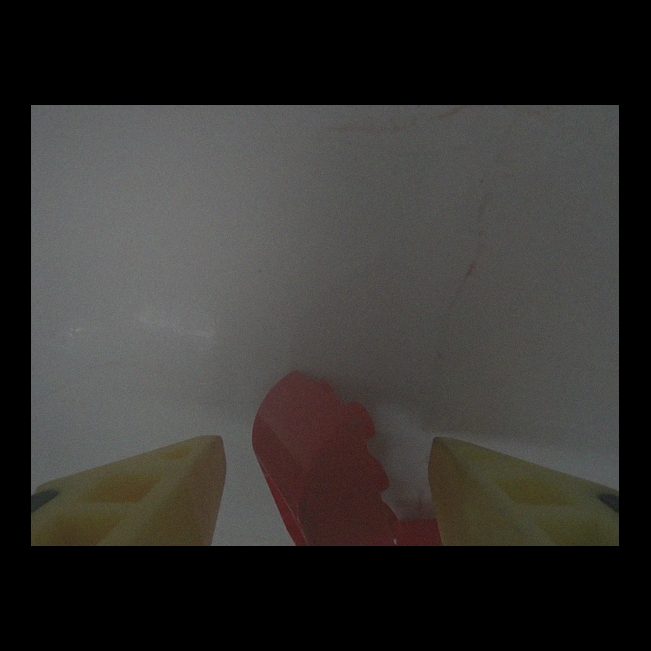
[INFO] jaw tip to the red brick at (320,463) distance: 2.3 cm
